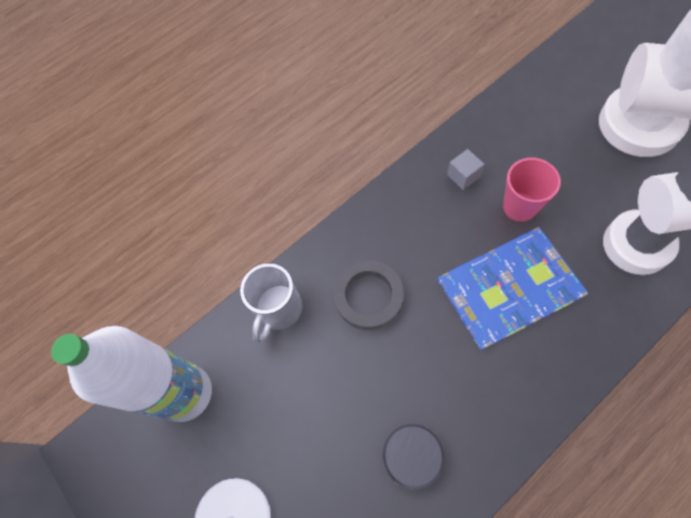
the mug at pixel (268, 296) vs the can at pixel (414, 457) farther: The mug
the cube at pixel (465, 168) z-depth: 84.9 cm
pixel (414, 120)-pixel (371, 417) closer to camera: Pixel (371, 417)
nearer item, pixel (523, 179) vs pixel (19, 503): Pixel (19, 503)
camera range to the cup at pixel (529, 186): 84.3 cm
pixel (139, 406) distance to camera: 60.4 cm
pixel (652, 354) distance from lens: 157.3 cm
real distance the mug at pixel (268, 296) to the can at pixel (414, 457): 34.0 cm
